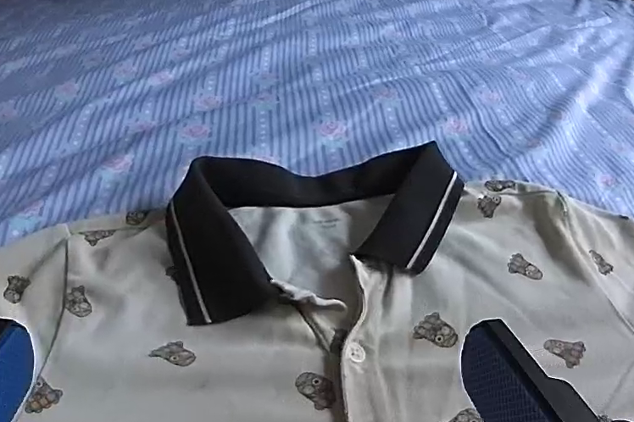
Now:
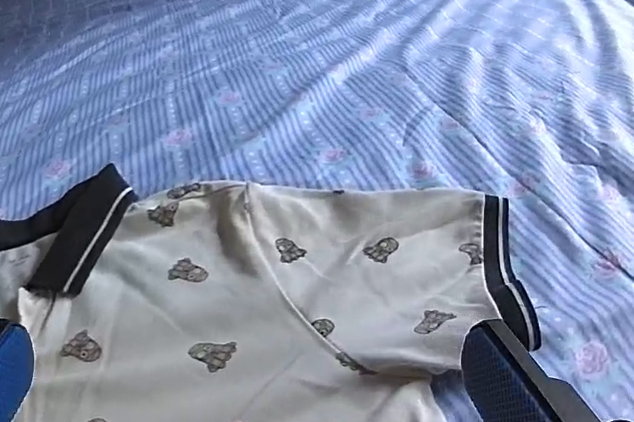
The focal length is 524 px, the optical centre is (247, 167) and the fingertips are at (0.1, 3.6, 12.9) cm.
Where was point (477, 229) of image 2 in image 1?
out of view
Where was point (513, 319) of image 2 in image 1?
out of view
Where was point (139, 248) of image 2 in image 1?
[471, 236]
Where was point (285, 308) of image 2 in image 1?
[615, 315]
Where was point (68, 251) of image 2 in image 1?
[406, 225]
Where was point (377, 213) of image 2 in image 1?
out of view
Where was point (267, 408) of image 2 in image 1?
[624, 402]
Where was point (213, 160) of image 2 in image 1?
[507, 159]
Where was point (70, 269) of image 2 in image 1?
[413, 246]
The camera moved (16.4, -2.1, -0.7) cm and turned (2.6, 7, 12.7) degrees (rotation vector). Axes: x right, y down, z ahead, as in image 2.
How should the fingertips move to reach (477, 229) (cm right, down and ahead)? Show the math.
Match in image 1: out of view, so can't triangulate
Estimated depth ≈ 27.5 cm
Right of the camera ≈ 13.0 cm
Down from the camera ≈ 3.5 cm
Offset = (right, down, depth) - fingertips = (13.0, 3.5, 27.5) - (0.1, 3.6, 12.9) = (12.9, -0.1, 14.6) cm
If I closed now, would that point be between the fingertips? no
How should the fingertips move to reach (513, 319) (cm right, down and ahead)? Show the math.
Match in image 1: out of view, so can't triangulate
Estimated depth ≈ 19.6 cm
Right of the camera ≈ 11.3 cm
Down from the camera ≈ 6.5 cm
Offset = (right, down, depth) - fingertips = (11.3, 6.5, 19.6) - (0.1, 3.6, 12.9) = (11.2, 2.9, 6.7) cm
If I closed now, would that point be between the fingertips? no
